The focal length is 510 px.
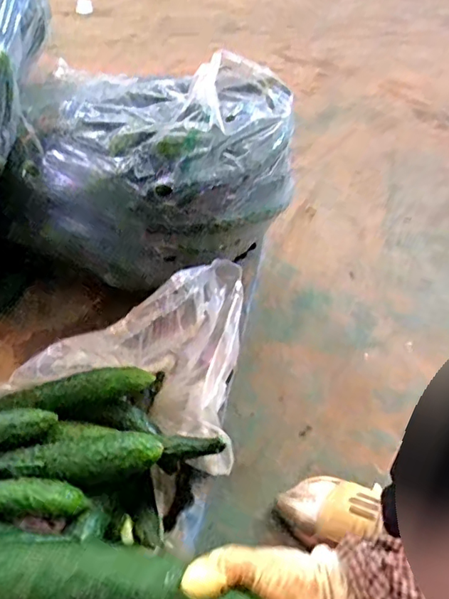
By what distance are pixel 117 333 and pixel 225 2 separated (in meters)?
1.844

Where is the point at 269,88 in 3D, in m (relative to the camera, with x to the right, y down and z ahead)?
(0.063, -0.297, 0.714)

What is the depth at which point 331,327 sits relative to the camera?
939mm

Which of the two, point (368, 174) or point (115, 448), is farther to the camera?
point (368, 174)

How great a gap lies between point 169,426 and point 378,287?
0.620 meters

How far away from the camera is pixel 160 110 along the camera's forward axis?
2.258 feet

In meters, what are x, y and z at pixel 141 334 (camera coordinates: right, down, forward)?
(-0.095, 0.040, 0.585)

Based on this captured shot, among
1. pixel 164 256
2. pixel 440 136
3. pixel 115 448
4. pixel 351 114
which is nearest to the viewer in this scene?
pixel 115 448

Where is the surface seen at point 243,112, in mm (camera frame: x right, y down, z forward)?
(25, -241, 655)

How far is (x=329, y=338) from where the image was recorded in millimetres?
924

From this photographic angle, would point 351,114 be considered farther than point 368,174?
No

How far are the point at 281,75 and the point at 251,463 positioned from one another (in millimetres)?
1232

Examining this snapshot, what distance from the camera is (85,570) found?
33.1cm

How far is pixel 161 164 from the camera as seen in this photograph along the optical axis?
63.8 centimetres

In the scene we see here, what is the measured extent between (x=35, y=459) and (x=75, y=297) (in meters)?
0.290

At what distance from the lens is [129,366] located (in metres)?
0.629

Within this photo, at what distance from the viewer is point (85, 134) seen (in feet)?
2.172

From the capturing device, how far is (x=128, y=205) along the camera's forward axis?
660mm

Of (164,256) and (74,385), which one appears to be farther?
(164,256)

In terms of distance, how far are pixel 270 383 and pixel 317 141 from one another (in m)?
0.813

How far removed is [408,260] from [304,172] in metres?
0.345

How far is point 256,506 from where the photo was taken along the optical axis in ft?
2.396

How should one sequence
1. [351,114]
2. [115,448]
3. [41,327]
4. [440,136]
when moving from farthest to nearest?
[440,136] → [351,114] → [41,327] → [115,448]
